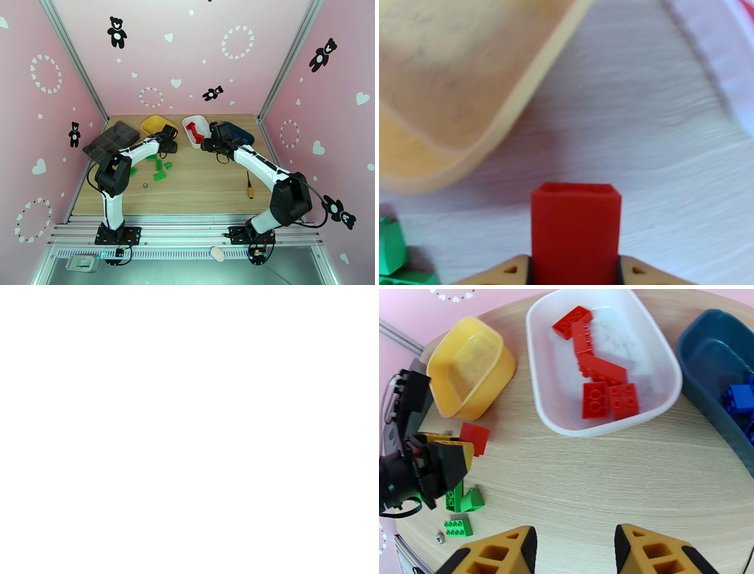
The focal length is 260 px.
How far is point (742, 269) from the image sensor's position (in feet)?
0.494

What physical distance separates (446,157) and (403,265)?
0.091m

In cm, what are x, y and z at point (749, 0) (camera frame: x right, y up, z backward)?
(17.9, 14.1, -16.6)

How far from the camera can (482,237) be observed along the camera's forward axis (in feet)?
0.465

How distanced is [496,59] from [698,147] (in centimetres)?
14.2

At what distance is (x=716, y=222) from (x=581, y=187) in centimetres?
11.9

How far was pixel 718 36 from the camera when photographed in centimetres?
12.2

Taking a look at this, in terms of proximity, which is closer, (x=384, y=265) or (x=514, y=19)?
(x=384, y=265)

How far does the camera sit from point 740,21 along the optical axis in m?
0.093

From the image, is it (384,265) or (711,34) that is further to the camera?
(711,34)

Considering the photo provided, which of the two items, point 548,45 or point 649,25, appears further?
point 649,25

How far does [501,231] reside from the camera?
14.3 centimetres

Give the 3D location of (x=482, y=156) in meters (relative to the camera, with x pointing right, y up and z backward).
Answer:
(-0.027, -0.004, -0.080)

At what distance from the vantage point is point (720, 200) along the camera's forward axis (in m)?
0.153

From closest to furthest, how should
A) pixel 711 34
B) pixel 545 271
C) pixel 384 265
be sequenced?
1. pixel 545 271
2. pixel 384 265
3. pixel 711 34

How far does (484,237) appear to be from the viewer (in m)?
0.142

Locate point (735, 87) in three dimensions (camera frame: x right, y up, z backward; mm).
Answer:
(107, 35, -132)

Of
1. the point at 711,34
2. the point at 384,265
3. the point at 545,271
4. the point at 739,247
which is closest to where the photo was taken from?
the point at 545,271

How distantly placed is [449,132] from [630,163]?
11.1cm

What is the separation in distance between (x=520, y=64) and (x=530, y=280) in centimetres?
11.8

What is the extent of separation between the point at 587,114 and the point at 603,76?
0.086ft

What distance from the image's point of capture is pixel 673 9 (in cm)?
15.4

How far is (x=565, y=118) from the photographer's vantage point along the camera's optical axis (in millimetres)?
149
